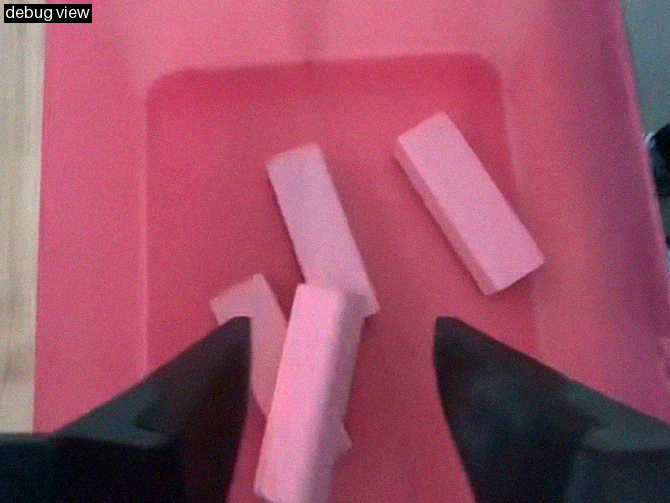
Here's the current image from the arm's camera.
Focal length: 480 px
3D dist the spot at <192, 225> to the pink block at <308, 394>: 89 millimeters
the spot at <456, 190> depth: 205 millimeters
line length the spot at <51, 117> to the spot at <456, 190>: 156 millimeters
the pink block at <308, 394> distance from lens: 176 millimeters
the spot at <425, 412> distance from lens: 202 millimeters
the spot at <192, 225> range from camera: 207 millimeters
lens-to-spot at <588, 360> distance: 176 millimeters
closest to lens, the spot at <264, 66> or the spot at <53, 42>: the spot at <53, 42>
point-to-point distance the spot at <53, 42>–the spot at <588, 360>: 217 millimeters
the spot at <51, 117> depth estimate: 152 millimeters
